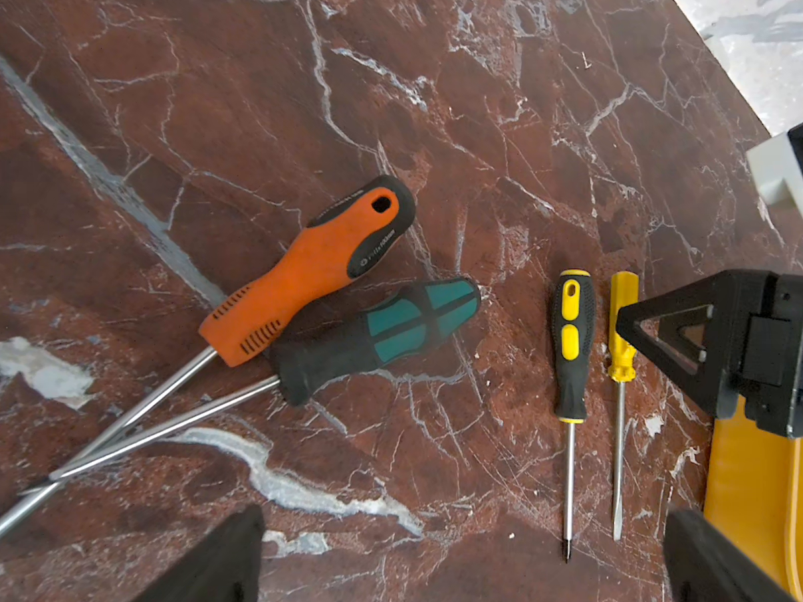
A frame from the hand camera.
Question: In the image from the wrist camera, what shift lines the gripper up on the orange-and-black handle at (345,240)?
Answer: Left: 4.6cm and up: 2.0cm.

Question: To center the gripper on the black-and-yellow screwdriver at (575,295), go left or right?
Answer: Right.

Question: If the hand keeps moving straight where it points, how far until the fingertips are level with the black-and-yellow screwdriver at (575,295)?
Answer: 16.8cm.

